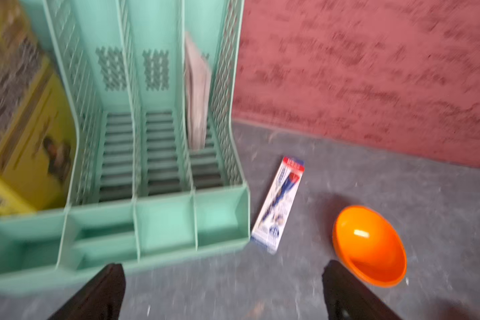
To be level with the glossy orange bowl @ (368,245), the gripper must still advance 8.2in.
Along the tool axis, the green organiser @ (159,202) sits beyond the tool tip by 7.3in.
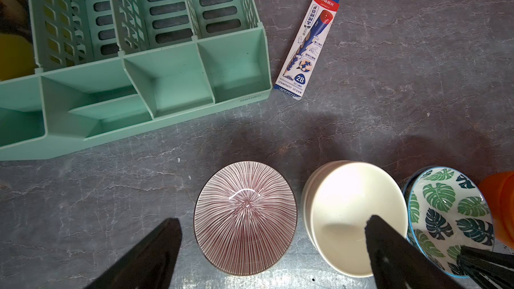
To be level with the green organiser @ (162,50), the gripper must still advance 6.4in.
